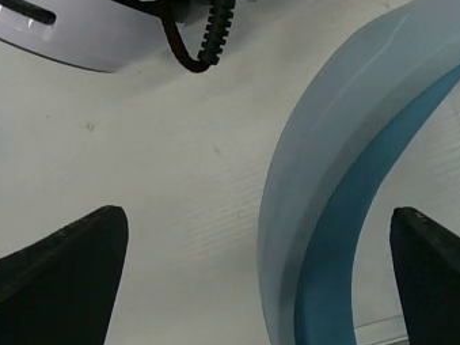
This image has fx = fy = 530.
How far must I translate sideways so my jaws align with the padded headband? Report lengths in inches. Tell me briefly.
1.1 inches right or so.
